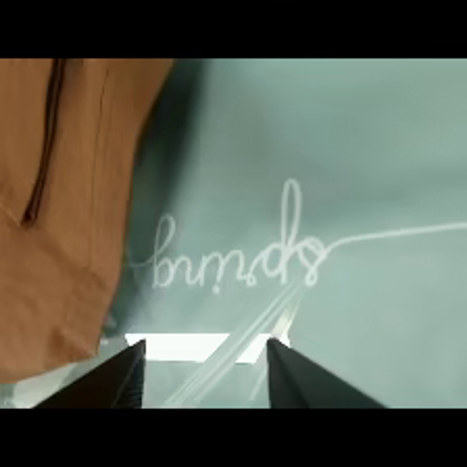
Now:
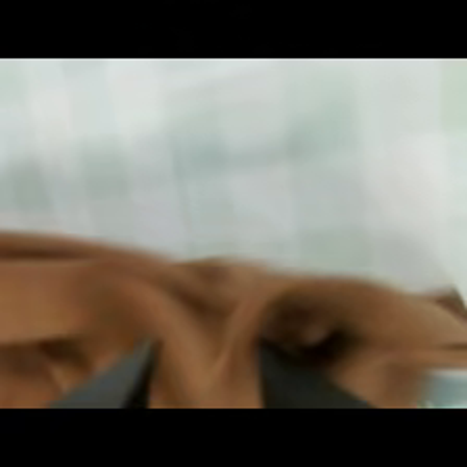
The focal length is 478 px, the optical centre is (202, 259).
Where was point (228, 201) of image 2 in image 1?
out of view
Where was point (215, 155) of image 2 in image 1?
out of view
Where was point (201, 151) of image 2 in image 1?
out of view
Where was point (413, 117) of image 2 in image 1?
out of view
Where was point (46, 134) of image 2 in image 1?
out of view
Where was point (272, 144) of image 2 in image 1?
out of view
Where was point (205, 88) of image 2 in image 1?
out of view
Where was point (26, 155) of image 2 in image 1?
out of view
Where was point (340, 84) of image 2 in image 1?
out of view
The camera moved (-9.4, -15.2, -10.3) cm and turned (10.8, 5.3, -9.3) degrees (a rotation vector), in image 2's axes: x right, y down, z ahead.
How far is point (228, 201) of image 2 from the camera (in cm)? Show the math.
Match in image 1: out of view, so can't triangulate
Estimated depth ≈ 29.7 cm
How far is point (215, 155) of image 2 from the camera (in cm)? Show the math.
Match in image 1: out of view, so can't triangulate
Estimated depth ≈ 29.4 cm
